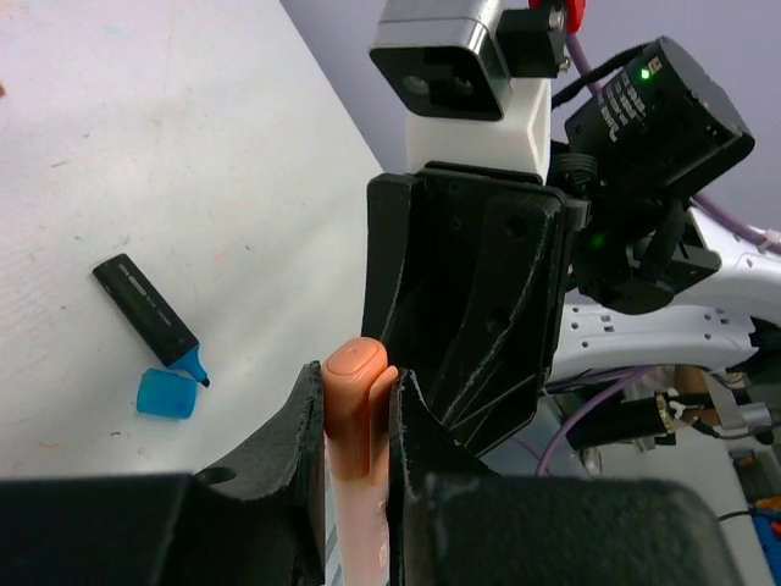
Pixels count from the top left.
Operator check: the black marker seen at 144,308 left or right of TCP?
left
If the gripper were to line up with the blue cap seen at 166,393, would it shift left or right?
left
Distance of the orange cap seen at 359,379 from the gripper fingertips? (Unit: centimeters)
2.0
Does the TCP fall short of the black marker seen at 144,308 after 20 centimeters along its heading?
no
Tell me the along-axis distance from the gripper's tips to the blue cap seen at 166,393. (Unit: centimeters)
6.7
